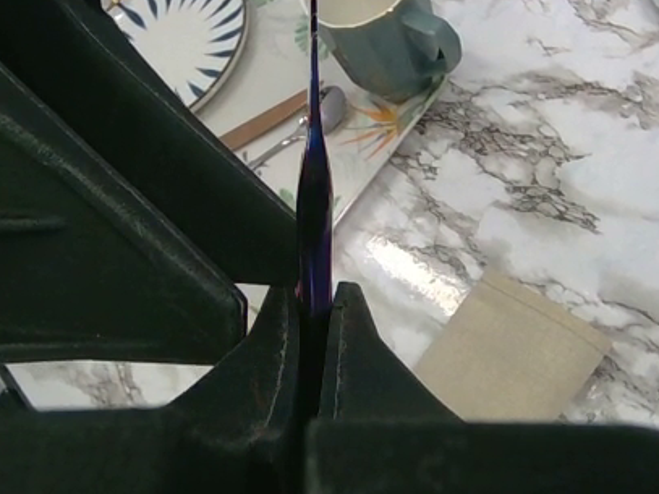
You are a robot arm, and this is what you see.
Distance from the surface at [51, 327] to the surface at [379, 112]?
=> about 0.423 m
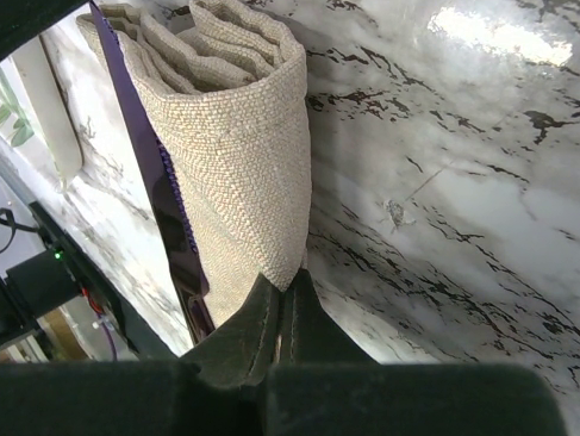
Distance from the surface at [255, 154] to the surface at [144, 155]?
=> about 0.065 m
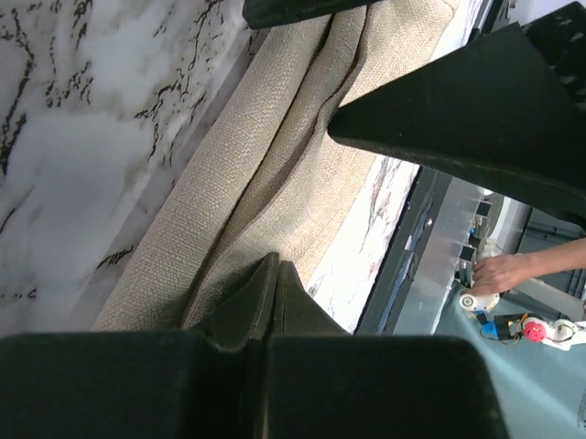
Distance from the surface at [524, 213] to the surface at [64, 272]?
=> about 2.566 m
